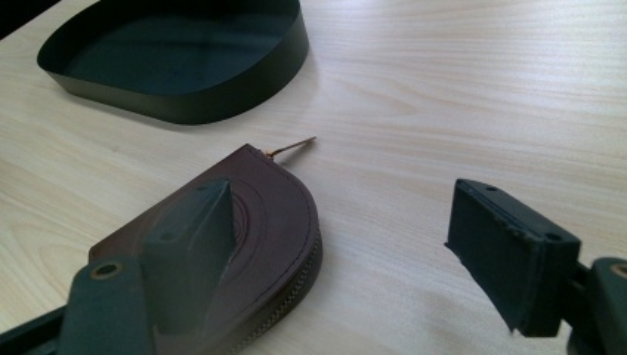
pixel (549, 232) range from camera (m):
0.067
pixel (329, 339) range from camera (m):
0.137
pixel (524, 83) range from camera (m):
0.194
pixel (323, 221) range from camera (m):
0.171
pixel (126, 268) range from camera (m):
0.062
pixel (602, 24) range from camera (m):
0.208
